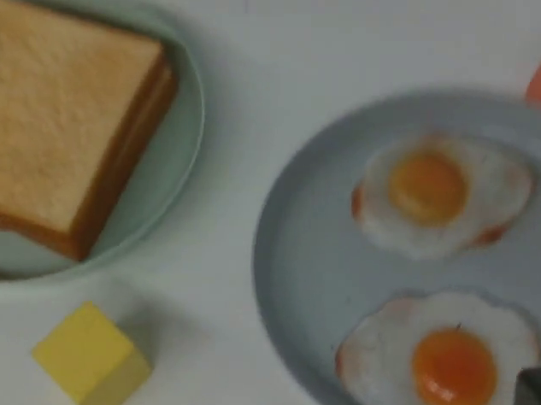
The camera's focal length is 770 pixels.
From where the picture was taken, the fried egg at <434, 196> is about 0.385 meters away.
